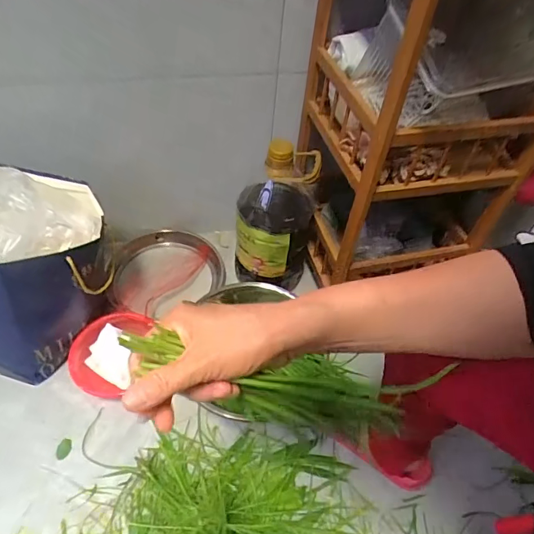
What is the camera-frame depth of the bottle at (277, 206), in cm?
86.1
